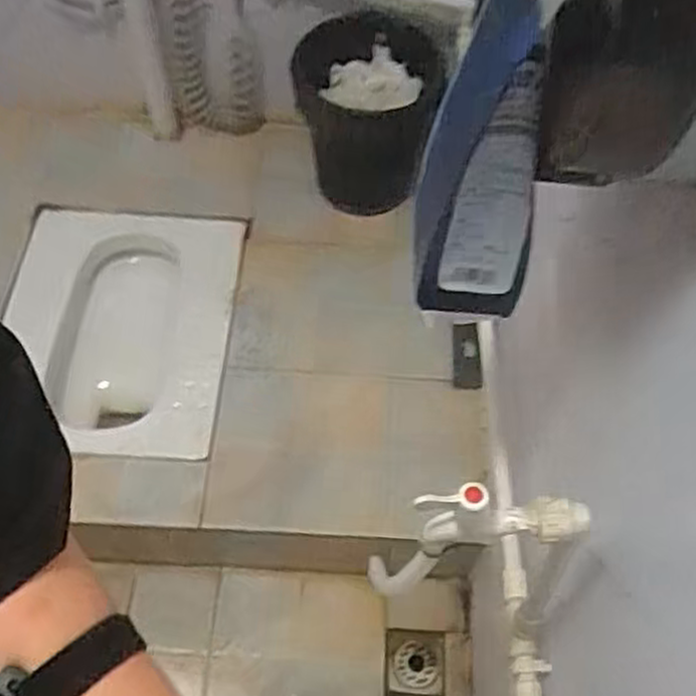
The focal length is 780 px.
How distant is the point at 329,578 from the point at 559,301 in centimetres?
72.0

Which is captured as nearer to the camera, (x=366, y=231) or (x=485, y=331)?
(x=485, y=331)

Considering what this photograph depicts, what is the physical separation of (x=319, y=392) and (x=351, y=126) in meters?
0.48

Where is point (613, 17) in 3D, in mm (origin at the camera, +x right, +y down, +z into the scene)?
(157, -196, 464)

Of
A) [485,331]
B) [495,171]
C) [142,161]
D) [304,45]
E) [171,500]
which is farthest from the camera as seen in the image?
[142,161]

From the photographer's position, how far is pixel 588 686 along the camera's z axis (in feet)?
3.21

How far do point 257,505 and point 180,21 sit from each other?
35.66 inches

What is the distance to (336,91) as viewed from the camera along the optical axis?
1.53 m

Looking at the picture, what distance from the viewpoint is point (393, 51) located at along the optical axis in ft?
4.85

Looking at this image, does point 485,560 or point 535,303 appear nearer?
point 535,303

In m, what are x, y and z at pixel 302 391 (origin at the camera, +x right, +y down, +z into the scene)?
(-0.082, 0.079, 1.409)

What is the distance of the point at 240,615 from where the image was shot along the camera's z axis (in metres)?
1.37

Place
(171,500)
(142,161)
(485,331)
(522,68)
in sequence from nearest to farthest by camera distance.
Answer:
(522,68) → (485,331) → (171,500) → (142,161)

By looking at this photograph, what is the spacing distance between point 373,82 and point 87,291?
69.8cm

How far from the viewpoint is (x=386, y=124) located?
4.474 ft

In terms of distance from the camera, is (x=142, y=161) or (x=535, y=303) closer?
(x=535, y=303)

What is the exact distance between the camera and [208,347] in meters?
1.50

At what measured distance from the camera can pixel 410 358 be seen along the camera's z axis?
1418 millimetres

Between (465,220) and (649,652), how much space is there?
63.6cm

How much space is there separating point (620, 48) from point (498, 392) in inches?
26.94

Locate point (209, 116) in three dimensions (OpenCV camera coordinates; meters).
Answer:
(-0.280, -0.471, 1.613)

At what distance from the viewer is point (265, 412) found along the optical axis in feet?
4.50

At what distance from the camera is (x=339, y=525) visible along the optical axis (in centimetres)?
124.2
